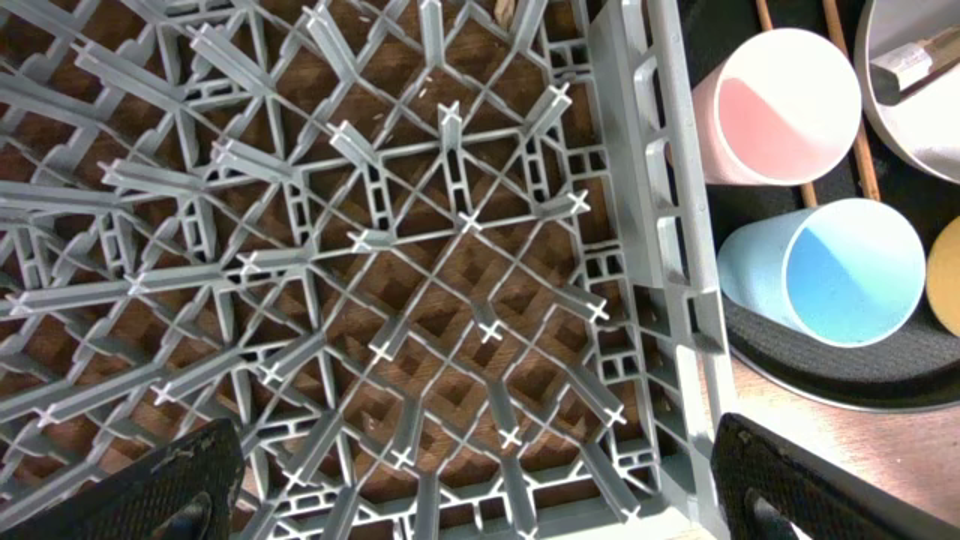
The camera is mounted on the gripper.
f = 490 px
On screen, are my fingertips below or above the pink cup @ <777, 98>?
Below.

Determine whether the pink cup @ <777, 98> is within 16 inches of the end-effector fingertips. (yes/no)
Yes.

